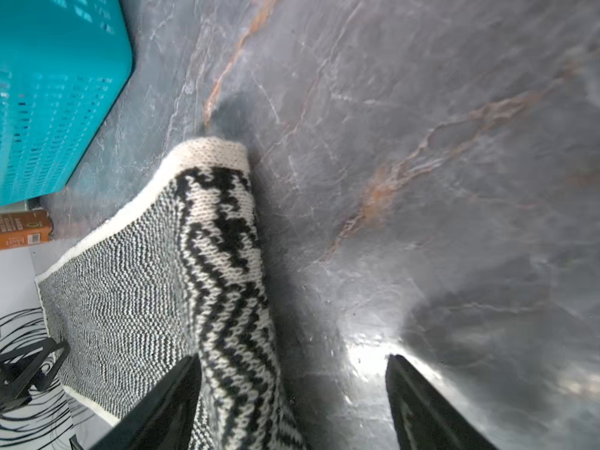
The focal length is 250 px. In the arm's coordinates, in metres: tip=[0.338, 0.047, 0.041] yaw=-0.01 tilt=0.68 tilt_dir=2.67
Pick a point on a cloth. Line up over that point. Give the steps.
Cloth: pixel (154, 293)
Spot straight below the gripper: (337, 325)
Offset right in the image ≈ -0.161 m
Offset up in the image ≈ -0.024 m (measured parallel to the ground, though from here the point appears above the landing spot)
Image right, in the arm's axes = (cos(yaw), sin(yaw)) = (cos(-0.01), sin(-0.01)) = (1.000, -0.010)
Image up, in the arm's axes = (-sin(yaw), cos(yaw)) = (0.010, 1.000)
Move = offset right × image right + offset up × image up = -0.161 × (1.000, -0.010) + (-0.024) × (0.010, 1.000) = (-0.161, -0.022) m
Goal = tip + move = (0.338, 0.047) + (-0.161, -0.022) = (0.177, 0.025) m
Distance to move = √((-0.161)² + (-0.022)²) = 0.162 m
Lined up to begin with (within 0.02 m)? 0.162 ≥ 0.02, so no
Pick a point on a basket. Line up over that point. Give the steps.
Basket: pixel (36, 58)
Spot straight below the gripper: (337, 325)
Offset right in the image ≈ -0.166 m
Offset up in the image ≈ 0.128 m
Image right, in the arm's axes = (cos(yaw), sin(yaw)) = (cos(-0.01), sin(-0.01)) = (1.000, -0.010)
Image up, in the arm's axes = (-sin(yaw), cos(yaw)) = (0.010, 1.000)
Move = offset right × image right + offset up × image up = -0.166 × (1.000, -0.010) + 0.128 × (0.010, 1.000) = (-0.165, 0.130) m
Goal = tip + move = (0.338, 0.047) + (-0.165, 0.130) = (0.173, 0.177) m
Distance to move = √((-0.165)² + 0.130²) = 0.210 m
Lined up to begin with (within 0.02 m)? 0.210 ≥ 0.02, so no
